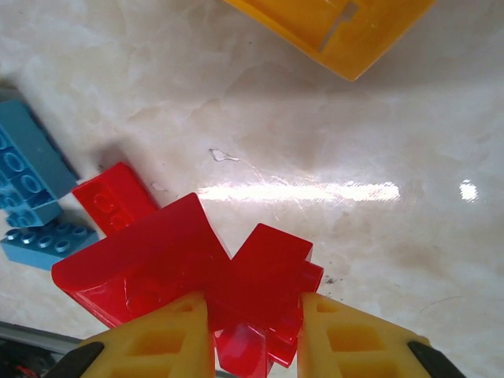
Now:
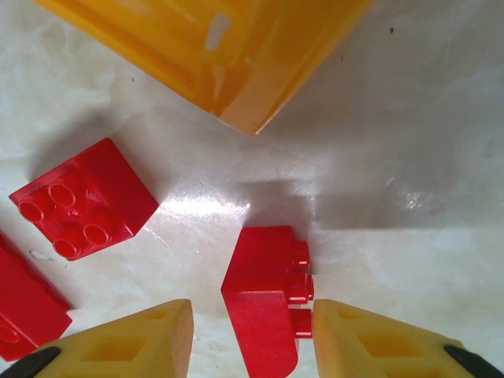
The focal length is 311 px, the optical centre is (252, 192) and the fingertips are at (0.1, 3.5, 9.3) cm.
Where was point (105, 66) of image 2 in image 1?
[230, 34]
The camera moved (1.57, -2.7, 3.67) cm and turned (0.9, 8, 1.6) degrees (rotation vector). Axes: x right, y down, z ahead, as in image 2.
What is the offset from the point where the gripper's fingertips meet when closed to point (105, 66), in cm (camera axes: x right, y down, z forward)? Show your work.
In image 1: (230, 34)
Lens distortion: small
Corrected for the turn = (230, 34) rotated by (-0.9, -8, -1.6) degrees = (182, 38)
Parallax in x = 182 - 105 = 77 px
Pixels from centre = 182 - 252 = -70 px
Depth = (focal length · move right - pixels from centre · move ahead) / parallax = (311 · 1.57 - (-70) · 3.67) / 77 = (488.27 - (-256.9)) / 77 = 745.17 / 77 = 9.7 cm
Right of the camera = (x - centre x) · depth / focal length = (105 - 252) · 9.7 / 311 = -4.6 cm
Down from the camera = (y - centre y) · depth / focal length = (66 - 192) · 9.7 / 311 = -3.9 cm
From the fingertips = (right, down, depth) - fingertips = (-4.6, -3.9, 9.7) - (0.1, 3.5, 9.3) = (-4.7, -7.4, 0.4) cm
Between the fingers? no
